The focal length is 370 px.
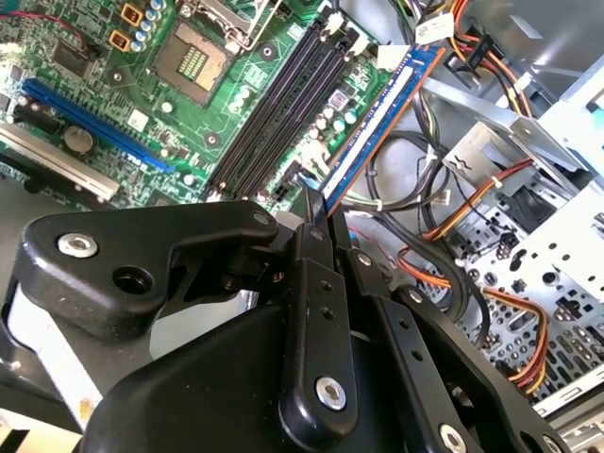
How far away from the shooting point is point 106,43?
0.248 m

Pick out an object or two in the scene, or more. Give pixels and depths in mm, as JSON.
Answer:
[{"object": "ram", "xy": [377, 127], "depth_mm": 151}]

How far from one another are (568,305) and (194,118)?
0.280 metres

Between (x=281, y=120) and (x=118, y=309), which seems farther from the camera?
(x=281, y=120)

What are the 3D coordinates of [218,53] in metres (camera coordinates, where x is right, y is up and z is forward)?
(-0.056, 0.117, 0.252)

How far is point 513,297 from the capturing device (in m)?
0.259

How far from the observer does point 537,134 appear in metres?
0.149

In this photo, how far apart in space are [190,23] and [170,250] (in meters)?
0.217

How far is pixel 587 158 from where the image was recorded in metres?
0.133

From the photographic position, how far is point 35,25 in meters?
0.243

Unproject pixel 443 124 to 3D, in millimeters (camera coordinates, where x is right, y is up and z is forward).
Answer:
(107, 76, 279)

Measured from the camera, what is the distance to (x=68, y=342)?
6.3cm

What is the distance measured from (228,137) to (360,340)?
0.730ft

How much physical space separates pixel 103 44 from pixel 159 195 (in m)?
0.112

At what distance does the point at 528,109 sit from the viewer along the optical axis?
0.263m

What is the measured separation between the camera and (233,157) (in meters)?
0.282

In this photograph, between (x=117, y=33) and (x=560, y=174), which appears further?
(x=117, y=33)

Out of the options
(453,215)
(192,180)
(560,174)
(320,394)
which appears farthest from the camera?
(192,180)
